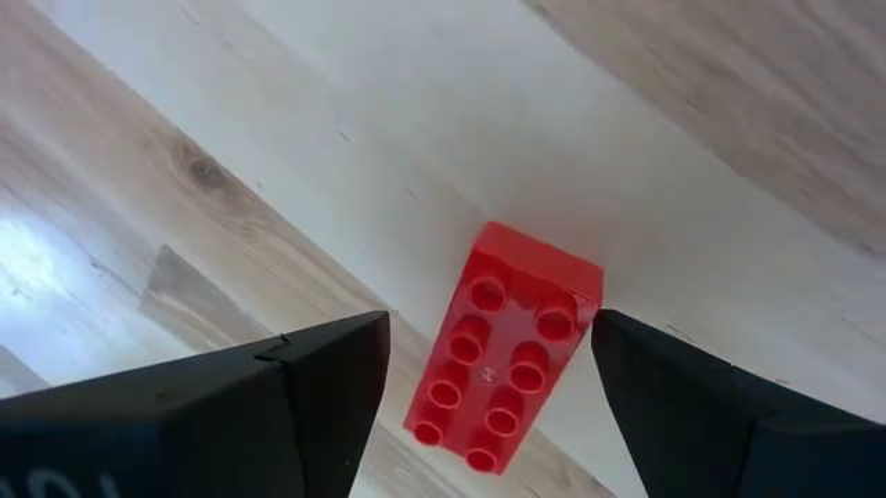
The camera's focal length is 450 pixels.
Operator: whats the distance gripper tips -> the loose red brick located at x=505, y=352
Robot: around 0.007 meters
